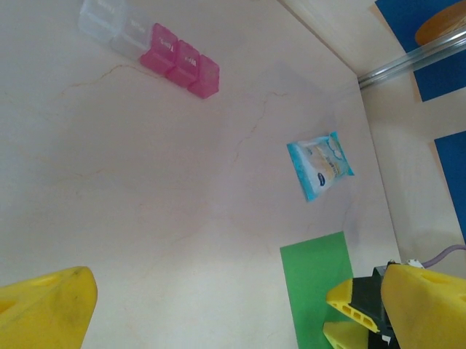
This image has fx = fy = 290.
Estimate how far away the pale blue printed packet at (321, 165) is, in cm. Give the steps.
Real span ≈ 8.5 cm
Edges: (312, 139), (329, 186)
Span in the image = √((329 − 312)² + (186 − 139)²) = 50 px
Depth = focal length × real span / span in the image = 290 × 8.5 / 50 = 49.3 cm
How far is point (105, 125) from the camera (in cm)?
23.3
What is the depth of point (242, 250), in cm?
31.0
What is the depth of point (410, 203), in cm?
75.8
